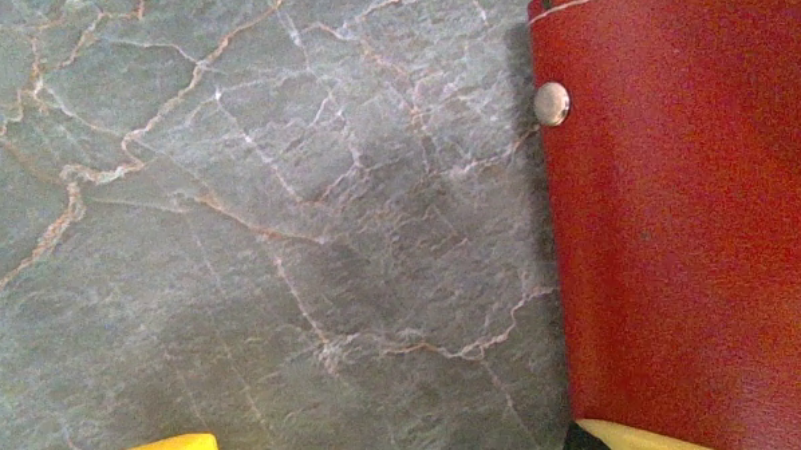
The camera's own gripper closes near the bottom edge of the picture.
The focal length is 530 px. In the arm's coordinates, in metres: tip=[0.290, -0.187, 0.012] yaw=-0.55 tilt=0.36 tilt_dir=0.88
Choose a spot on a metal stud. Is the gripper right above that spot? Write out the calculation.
Metal stud: at (552, 98)
Going straight down, the gripper lands at: (393, 436)
Offset right in the picture ≈ 0.026 m
Offset up in the picture ≈ 0.059 m
Picture right, in the arm's axes = (cos(yaw), sin(yaw)) = (cos(-0.55), sin(-0.55)) = (0.853, -0.523)
Picture up, in the arm's axes = (-sin(yaw), cos(yaw)) = (0.523, 0.853)
Move = offset right × picture right + offset up × picture up = 0.026 × (0.853, -0.523) + 0.059 × (0.523, 0.853) = (0.053, 0.037) m
Goal = tip + move = (0.290, -0.187) + (0.053, 0.037) = (0.343, -0.150) m
Distance to move = √(0.053² + 0.037²) = 0.065 m
Lined up (within 0.02 m)? 0.065 ≥ 0.02, so no
